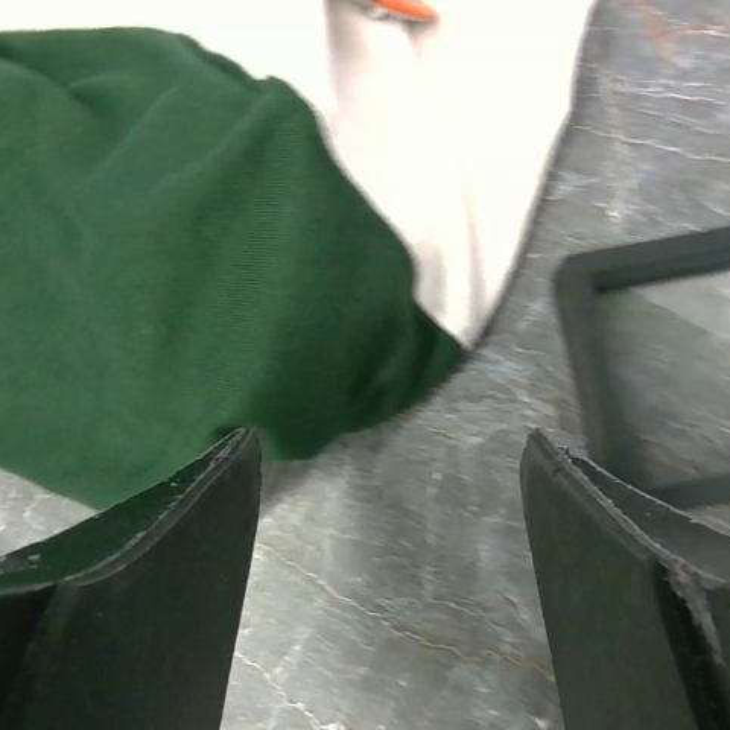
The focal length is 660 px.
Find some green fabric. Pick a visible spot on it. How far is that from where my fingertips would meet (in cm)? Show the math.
Where the fingertips would meet: pixel (389, 441), depth ≈ 15.0 cm
Green fabric: pixel (84, 269), depth ≈ 17.4 cm
Forward = object depth - fingertip depth = 17.4 - 15.0 = 2.4 cm
Right of the fingertips ≈ -8.1 cm
Down from the fingertips ≈ -4.3 cm
Total distance = √(forward² + right² + down²) = √(2.4² + (-8.1)² + (-4.3)²) = 9.5 cm
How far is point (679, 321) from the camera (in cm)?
18.6
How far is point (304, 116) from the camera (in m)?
0.15
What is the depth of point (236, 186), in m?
0.16
